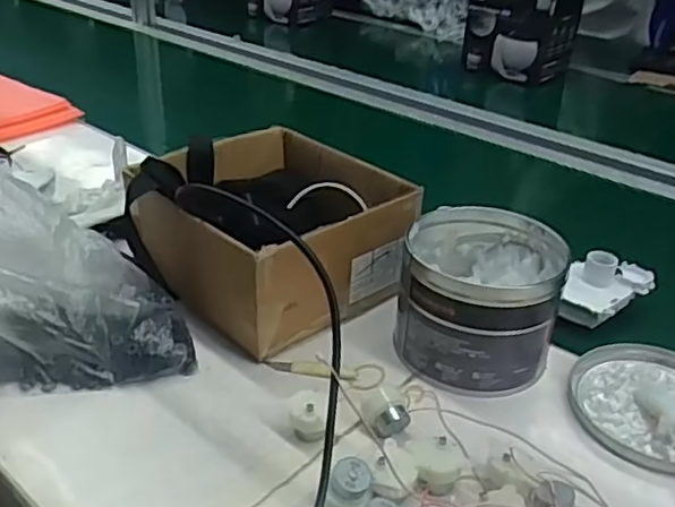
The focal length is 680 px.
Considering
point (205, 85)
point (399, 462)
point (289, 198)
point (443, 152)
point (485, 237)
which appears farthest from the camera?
point (205, 85)

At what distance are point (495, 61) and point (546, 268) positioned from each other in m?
0.79

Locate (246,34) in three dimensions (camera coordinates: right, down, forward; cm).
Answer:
(-21.7, -52.3, 162.6)

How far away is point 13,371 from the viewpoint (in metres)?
0.51

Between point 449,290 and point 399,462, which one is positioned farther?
point 449,290

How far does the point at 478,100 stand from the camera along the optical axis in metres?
1.28

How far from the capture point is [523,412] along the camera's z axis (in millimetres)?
516

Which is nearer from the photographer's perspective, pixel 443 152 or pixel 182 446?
pixel 182 446

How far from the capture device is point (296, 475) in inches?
17.73

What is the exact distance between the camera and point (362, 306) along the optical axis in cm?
60.5

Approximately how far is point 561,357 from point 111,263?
375 millimetres

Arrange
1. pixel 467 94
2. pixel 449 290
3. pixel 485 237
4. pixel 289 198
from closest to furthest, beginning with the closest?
pixel 449 290 < pixel 485 237 < pixel 289 198 < pixel 467 94

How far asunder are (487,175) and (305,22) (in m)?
0.54

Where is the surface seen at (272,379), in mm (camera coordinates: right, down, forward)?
(-50, 98, 527)

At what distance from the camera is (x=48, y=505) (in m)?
0.43

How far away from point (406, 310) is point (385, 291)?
6.4cm

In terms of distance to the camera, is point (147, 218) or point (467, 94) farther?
point (467, 94)

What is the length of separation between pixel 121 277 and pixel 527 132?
0.72 meters

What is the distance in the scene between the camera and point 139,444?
480 mm

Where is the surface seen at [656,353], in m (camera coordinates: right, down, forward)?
(0.263, 0.083, 0.562)

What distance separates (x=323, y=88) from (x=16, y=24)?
1700mm

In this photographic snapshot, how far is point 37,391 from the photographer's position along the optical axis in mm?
513

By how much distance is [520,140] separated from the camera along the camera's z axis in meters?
1.03
